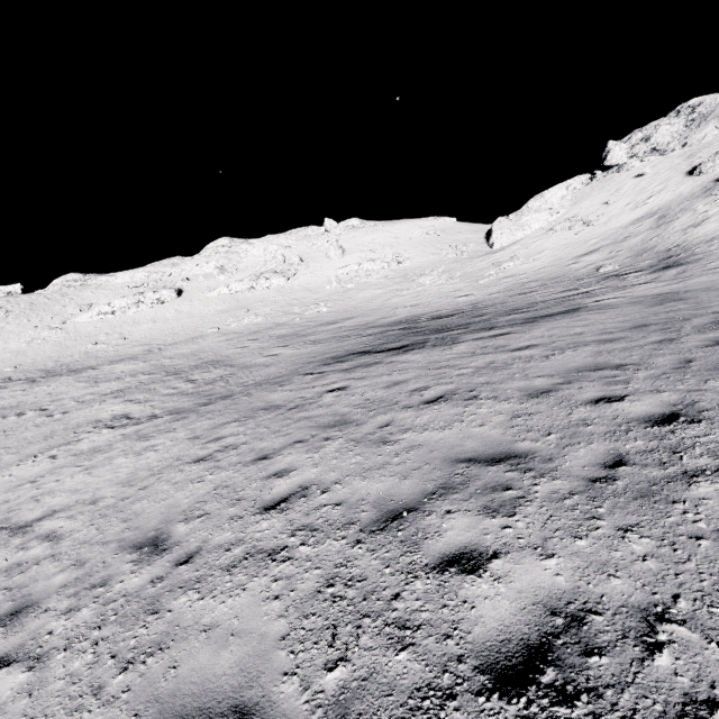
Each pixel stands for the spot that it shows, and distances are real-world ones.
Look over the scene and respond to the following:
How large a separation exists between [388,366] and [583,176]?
175 feet

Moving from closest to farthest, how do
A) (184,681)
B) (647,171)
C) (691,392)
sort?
(184,681)
(691,392)
(647,171)

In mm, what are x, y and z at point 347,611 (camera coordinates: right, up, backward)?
(-115, -2451, -3494)

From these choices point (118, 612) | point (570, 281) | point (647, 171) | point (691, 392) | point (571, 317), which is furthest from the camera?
point (647, 171)

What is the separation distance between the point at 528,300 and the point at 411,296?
616 inches

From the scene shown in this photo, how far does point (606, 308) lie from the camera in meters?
14.8

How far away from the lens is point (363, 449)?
675 centimetres

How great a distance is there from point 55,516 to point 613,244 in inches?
1583

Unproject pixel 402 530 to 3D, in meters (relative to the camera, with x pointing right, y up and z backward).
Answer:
(0.52, -2.04, -4.29)

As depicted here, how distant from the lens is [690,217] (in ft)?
93.0

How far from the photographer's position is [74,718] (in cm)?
339

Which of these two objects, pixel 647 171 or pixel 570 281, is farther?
pixel 647 171

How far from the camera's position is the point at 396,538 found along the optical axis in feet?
13.8

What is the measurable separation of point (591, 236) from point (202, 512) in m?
41.9

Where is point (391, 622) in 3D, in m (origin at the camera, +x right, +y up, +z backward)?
(0.29, -2.37, -3.23)

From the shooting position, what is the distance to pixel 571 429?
5422 millimetres

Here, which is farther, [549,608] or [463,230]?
[463,230]

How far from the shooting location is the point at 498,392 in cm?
761

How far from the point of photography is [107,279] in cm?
6025

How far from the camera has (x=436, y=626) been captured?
307 centimetres

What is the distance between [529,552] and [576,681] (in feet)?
3.63

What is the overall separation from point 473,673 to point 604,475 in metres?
2.73

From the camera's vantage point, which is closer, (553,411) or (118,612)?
(118,612)
